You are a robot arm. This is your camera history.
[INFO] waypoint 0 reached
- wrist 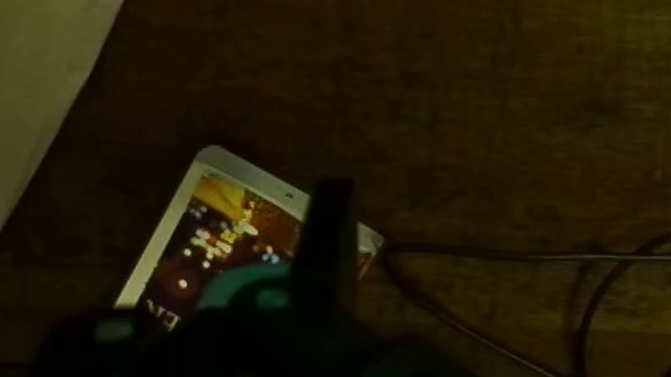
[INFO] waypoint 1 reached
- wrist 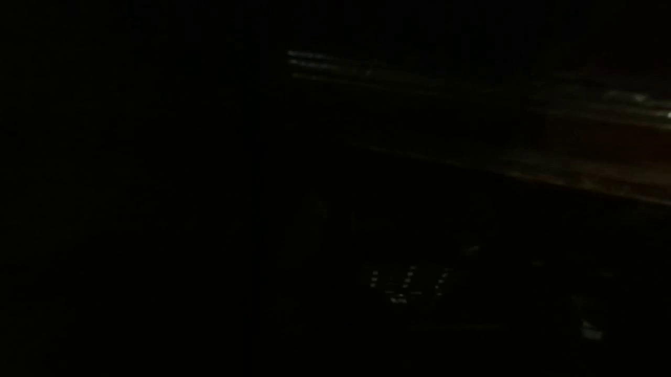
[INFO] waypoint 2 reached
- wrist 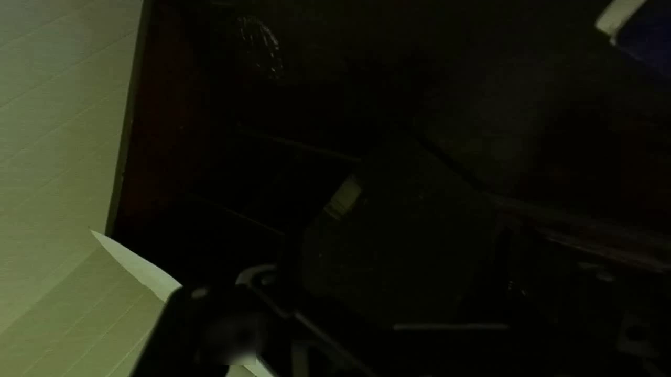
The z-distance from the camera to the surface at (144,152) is 51.2 cm.
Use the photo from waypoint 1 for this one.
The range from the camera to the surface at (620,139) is 10.8 cm.
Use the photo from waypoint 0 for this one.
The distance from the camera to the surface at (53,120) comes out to 48.1 cm.
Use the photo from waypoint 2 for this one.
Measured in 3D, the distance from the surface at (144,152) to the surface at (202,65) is 14.9 cm.
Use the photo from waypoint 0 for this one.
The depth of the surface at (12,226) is 51.2 cm.
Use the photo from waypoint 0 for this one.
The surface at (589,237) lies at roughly 48.1 cm from the camera.
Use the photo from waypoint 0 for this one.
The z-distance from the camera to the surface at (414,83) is 45.9 cm.
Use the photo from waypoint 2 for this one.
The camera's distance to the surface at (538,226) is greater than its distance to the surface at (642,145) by 10.7 cm.
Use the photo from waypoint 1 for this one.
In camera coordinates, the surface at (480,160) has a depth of 13.3 cm.
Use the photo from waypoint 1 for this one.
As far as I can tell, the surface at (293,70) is 13.0 cm from the camera.
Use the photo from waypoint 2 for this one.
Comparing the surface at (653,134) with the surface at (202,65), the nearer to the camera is the surface at (653,134).
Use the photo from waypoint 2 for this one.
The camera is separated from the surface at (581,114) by 29.9 cm.
